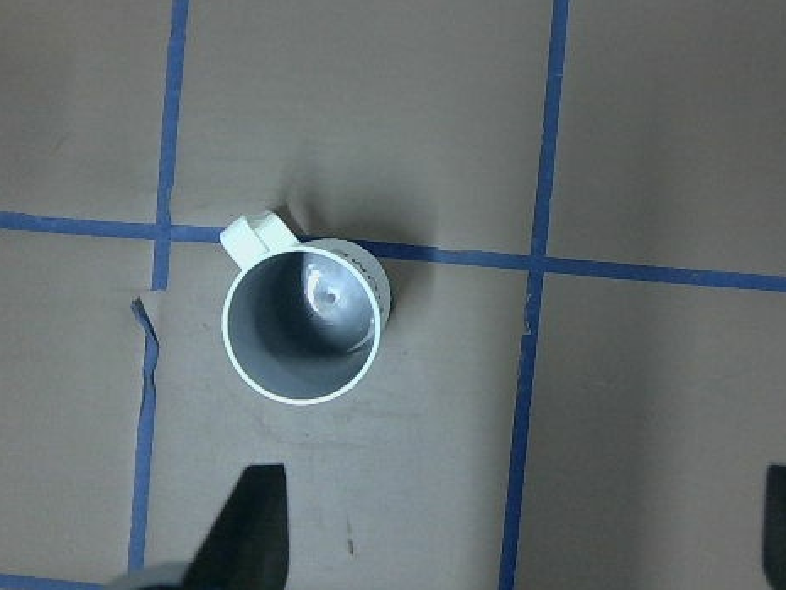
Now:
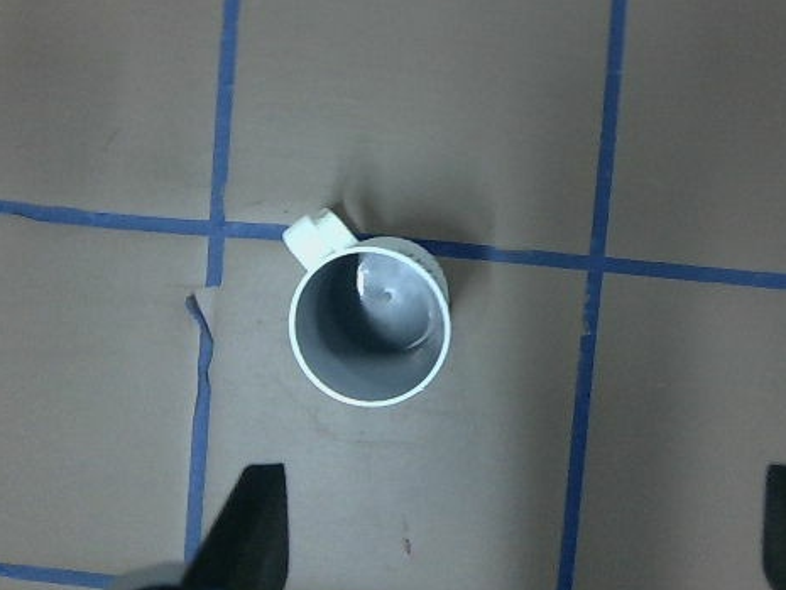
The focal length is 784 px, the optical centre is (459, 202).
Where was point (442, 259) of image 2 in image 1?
[385, 260]
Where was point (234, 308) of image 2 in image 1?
[179, 311]
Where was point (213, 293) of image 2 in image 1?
[159, 296]
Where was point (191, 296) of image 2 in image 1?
[137, 300]
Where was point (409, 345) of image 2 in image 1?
[353, 347]
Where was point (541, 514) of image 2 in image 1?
[486, 515]
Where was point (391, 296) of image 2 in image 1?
[335, 298]
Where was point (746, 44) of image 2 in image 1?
[682, 48]
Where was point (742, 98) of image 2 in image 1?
[680, 101]
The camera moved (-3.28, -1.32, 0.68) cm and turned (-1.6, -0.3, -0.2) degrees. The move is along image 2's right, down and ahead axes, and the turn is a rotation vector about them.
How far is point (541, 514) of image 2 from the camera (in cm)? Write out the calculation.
Same point in image 1: (486, 515)
Lens distortion: small
With the camera's turn undone = (486, 515) rotated by (1.6, 0.3, 0.2) degrees = (489, 490)
Parallax in x = 489 − 541 = -52 px
Pixels from centre = 489 − 459 = 30 px
Depth = (focal length × move right − pixels from centre × move ahead) / parallax = (784 × (-3.28) − 30 × 0.68) / (-52) = (-2571.52 − 20.4) / (-52) = -2591.92 / (-52) = 49.8 cm
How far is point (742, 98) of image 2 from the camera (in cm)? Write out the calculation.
Same point in image 1: (680, 101)
Lens distortion: small
With the camera's turn undone = (680, 101) rotated by (1.6, 0.3, 0.2) degrees = (686, 79)
Parallax in x = 686 − 742 = -56 px
Pixels from centre = 686 − 459 = 227 px
Depth = (focal length × move right − pixels from centre × move ahead) / parallax = (784 × (-3.28) − 227 × 0.68) / (-56) = (-2571.52 − 154.36) / (-56) = -2725.88 / (-56) = 48.7 cm
